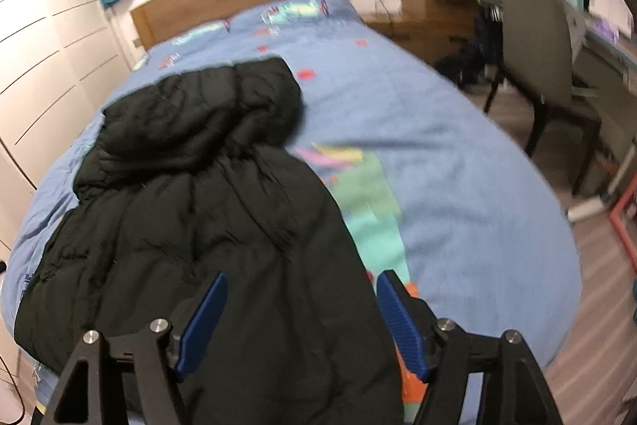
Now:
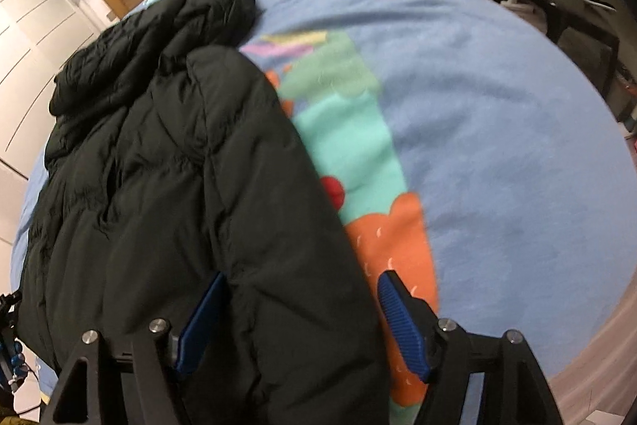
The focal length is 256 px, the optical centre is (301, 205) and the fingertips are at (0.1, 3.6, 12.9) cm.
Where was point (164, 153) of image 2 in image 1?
[252, 235]
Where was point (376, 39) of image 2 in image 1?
[399, 166]
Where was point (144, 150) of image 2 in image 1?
[233, 229]
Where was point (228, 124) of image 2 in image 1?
[312, 228]
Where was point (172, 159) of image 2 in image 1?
[260, 241]
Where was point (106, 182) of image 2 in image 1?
[191, 245]
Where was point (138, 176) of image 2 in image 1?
[227, 248]
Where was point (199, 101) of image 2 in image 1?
[286, 203]
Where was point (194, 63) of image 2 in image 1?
[268, 162]
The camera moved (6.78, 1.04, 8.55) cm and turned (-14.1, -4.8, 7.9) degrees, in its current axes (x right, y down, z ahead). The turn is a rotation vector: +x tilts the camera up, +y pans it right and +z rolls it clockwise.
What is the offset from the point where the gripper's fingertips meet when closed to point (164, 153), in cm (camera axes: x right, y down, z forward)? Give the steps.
Match in image 1: (252, 235)
Lens distortion: too large to triangulate
Depth ≈ 15.3 cm
Right of the camera ≈ -9.4 cm
Down from the camera ≈ -3.6 cm
From the fingertips = (right, down, depth) - fingertips = (-9.4, -3.6, 15.3) - (0.1, 3.6, 12.9) = (-9.5, -7.2, 2.4) cm
Between the fingers? no
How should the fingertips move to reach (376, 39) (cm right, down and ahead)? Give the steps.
Match in image 1: (399, 166)
Lens distortion: too large to triangulate
Depth ≈ 19.0 cm
Right of the camera ≈ 6.8 cm
Down from the camera ≈ -15.1 cm
From the fingertips = (right, down, depth) - fingertips = (6.8, -15.1, 19.0) - (0.1, 3.6, 12.9) = (6.7, -18.7, 6.1) cm
Between the fingers? no
